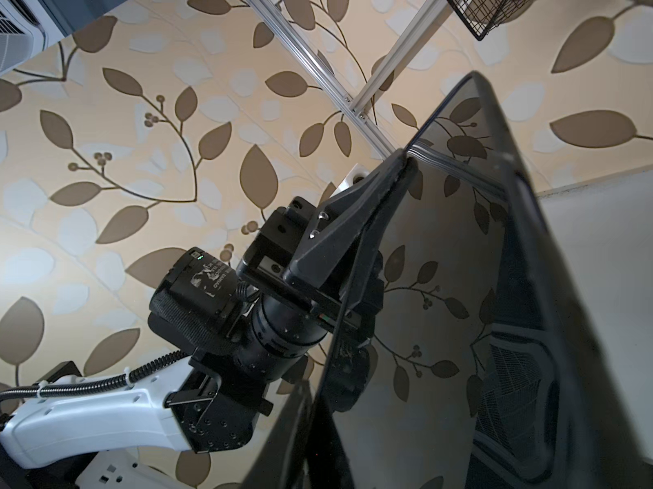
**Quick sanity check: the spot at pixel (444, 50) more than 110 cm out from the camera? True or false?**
false

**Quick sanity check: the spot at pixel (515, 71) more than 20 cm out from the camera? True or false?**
true

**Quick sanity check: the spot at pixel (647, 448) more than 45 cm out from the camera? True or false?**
false

